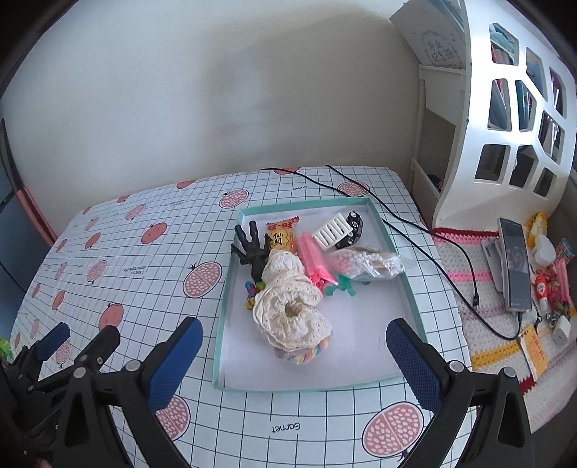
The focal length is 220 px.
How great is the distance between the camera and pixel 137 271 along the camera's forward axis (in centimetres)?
35.3

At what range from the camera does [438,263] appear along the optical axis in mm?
282

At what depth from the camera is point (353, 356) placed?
8.87 inches

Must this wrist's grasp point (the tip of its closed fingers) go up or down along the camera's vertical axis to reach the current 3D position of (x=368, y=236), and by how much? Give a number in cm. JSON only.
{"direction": "up", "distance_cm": 6.5}

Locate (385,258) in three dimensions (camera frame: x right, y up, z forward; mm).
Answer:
(108, -5, 243)

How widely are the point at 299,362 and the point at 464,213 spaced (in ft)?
1.217

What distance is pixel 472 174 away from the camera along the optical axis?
24.7cm

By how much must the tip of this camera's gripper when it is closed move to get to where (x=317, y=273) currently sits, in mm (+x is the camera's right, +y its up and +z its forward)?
(28, 13, 137)

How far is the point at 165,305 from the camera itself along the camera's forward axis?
0.978ft

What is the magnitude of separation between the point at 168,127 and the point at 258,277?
0.580 m

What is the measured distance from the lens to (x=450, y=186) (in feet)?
0.887

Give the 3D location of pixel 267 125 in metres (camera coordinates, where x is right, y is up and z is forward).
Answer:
(-0.067, 0.345, 0.517)

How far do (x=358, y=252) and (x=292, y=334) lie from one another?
0.117 metres

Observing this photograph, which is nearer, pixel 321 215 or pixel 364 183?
pixel 321 215

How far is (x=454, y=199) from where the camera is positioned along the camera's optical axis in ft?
0.949

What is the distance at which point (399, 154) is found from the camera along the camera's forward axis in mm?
532

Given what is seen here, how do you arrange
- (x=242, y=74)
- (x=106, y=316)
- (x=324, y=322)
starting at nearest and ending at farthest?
(x=324, y=322), (x=106, y=316), (x=242, y=74)

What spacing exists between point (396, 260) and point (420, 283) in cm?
7.4

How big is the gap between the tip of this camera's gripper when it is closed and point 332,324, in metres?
0.143

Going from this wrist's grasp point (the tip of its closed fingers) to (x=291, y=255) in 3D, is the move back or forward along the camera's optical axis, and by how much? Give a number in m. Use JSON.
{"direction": "forward", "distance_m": 0.134}

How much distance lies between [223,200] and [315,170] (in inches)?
9.07

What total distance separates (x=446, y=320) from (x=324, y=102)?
53.6 centimetres

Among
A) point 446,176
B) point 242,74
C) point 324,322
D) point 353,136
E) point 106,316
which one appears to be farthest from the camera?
point 353,136

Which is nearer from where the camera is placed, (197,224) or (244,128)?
(197,224)

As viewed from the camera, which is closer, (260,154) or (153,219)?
(153,219)

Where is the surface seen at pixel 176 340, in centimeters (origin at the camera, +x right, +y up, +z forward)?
(-5.0, -3.7, 8.1)

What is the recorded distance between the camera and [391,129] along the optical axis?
18.99 inches
